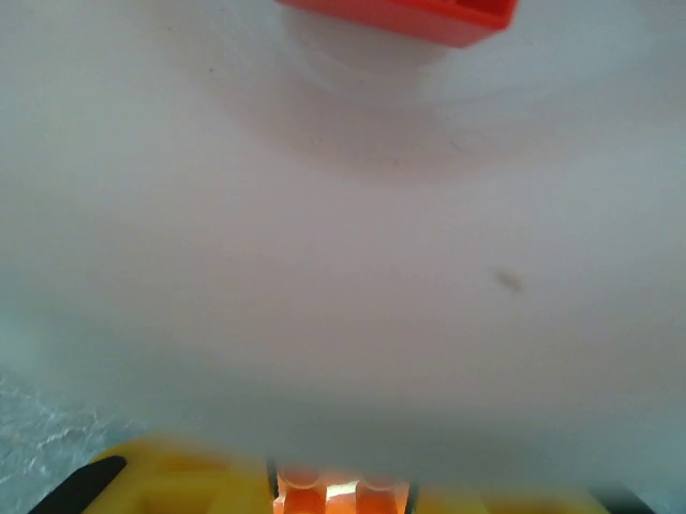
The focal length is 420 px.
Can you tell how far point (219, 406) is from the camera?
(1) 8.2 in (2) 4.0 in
2
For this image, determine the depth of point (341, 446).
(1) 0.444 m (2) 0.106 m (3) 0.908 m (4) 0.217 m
2
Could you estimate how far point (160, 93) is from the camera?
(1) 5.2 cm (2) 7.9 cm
2
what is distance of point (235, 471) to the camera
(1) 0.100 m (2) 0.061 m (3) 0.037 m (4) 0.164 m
2
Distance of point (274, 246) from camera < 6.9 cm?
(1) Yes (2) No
2
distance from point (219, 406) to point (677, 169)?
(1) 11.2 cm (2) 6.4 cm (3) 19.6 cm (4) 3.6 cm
1
